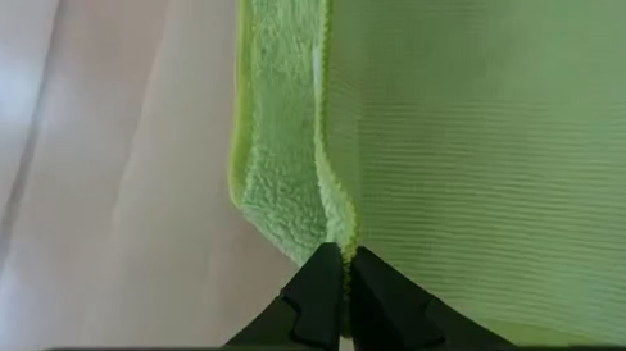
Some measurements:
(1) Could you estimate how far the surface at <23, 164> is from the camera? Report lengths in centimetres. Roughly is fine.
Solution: The surface at <23, 164> appears at a camera distance of 17 cm.
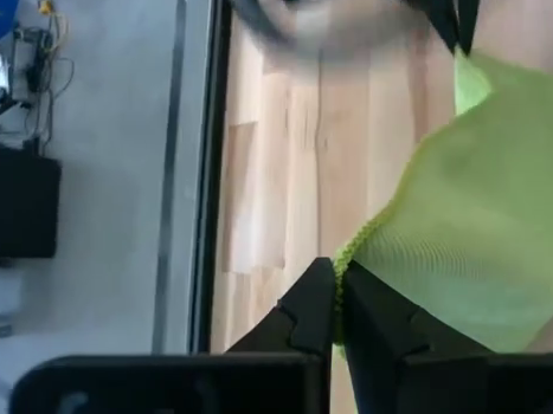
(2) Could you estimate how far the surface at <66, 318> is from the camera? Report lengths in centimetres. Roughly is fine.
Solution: The surface at <66, 318> appears at a camera distance of 222 cm.
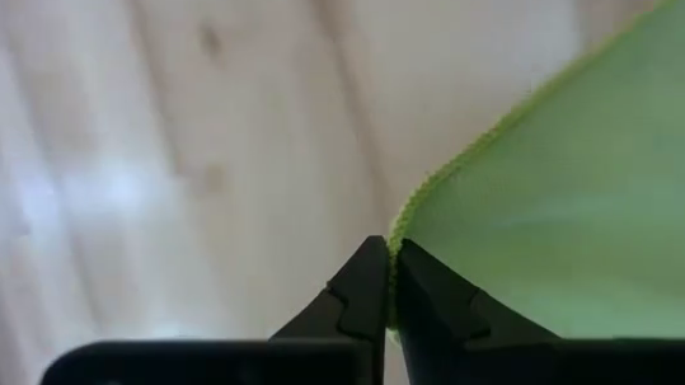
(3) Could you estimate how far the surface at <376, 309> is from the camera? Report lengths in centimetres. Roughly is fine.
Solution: The surface at <376, 309> appears at a camera distance of 7 cm.
